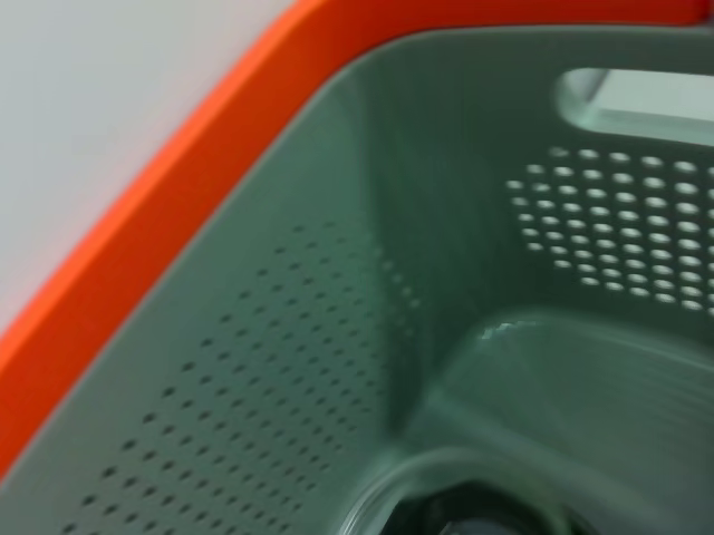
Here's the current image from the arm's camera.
Q: what is distance between the point at x=678, y=303 and the point at x=450, y=49
I need it in cm.
A: 14.2 cm
Q: what is distance between the point at x=121, y=85 and the point at x=254, y=266
I need it in cm.
A: 7.2 cm
Q: what is distance between the point at x=515, y=288 and the point at x=136, y=434
I need it in cm.
A: 18.2 cm
Q: The point at x=254, y=266 or the point at x=121, y=85: which one is nearer the camera?
A: The point at x=121, y=85
Q: Looking at this photo, would you say the point at x=647, y=495 is nearer to the camera than the point at x=515, y=288? Write 1 for yes and 0 for no.
A: 1
Q: the depth at the point at x=136, y=434 (cm)?
A: 21.9 cm
Q: How far into the scene is the point at x=678, y=303, counting from the camera (cm)?
A: 27.3 cm
